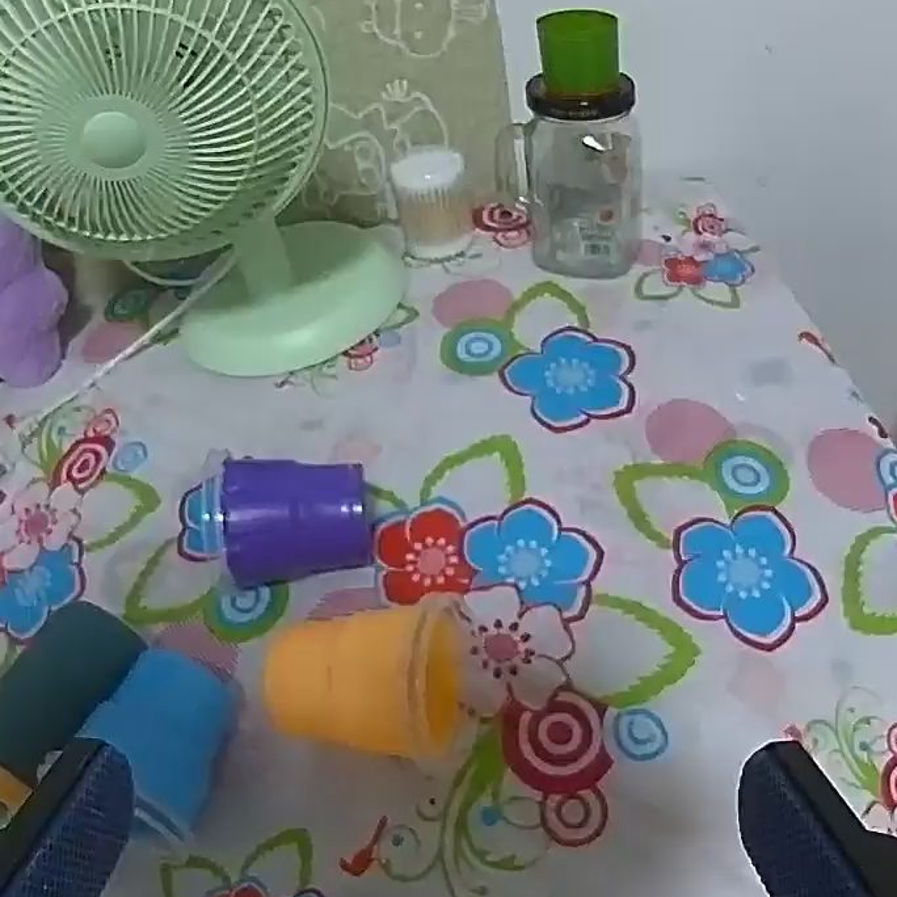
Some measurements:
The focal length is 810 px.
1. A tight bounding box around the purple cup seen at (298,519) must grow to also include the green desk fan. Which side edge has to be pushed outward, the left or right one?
left
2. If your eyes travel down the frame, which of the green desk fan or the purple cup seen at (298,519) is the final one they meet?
the purple cup
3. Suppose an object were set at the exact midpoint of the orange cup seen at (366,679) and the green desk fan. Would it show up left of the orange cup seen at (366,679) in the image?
yes
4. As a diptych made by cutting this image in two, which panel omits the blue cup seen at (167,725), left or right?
right
